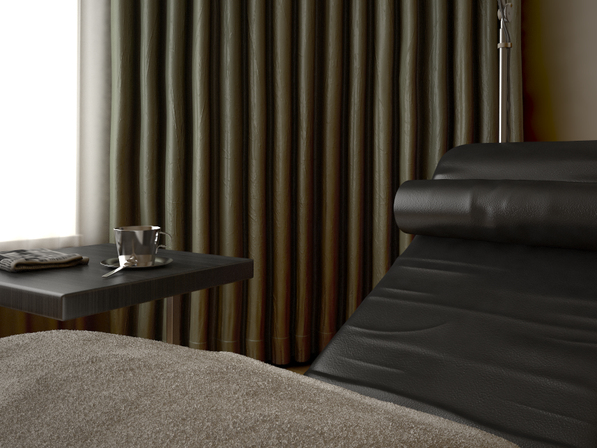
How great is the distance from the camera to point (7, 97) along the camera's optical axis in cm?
202

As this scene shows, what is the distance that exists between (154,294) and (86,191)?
1.15 m

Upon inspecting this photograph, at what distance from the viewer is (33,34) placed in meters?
2.06

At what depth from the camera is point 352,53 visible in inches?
88.2

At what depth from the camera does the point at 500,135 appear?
1.76 m

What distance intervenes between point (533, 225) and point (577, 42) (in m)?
1.38

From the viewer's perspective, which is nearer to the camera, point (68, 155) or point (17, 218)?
point (17, 218)

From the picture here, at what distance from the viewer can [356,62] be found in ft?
7.33

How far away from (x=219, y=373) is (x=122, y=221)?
1.62 m

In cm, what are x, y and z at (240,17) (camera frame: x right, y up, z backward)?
(-21, 74, -217)

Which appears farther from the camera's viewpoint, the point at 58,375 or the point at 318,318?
the point at 318,318

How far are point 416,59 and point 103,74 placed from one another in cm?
116

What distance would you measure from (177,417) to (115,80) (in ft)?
6.05

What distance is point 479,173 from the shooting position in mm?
1466

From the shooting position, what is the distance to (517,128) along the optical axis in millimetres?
2207

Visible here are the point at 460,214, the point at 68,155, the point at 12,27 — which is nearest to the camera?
the point at 460,214

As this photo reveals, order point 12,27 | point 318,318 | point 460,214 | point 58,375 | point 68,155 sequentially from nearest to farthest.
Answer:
point 58,375
point 460,214
point 12,27
point 68,155
point 318,318

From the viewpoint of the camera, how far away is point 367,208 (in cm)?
237

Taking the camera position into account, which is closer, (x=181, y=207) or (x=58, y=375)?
(x=58, y=375)

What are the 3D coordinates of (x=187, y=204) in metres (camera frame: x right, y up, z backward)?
(-0.41, 0.07, -2.25)

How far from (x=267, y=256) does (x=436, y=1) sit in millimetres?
1126

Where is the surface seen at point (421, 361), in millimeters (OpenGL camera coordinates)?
(226, -250, -1152)

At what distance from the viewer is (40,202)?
2133mm
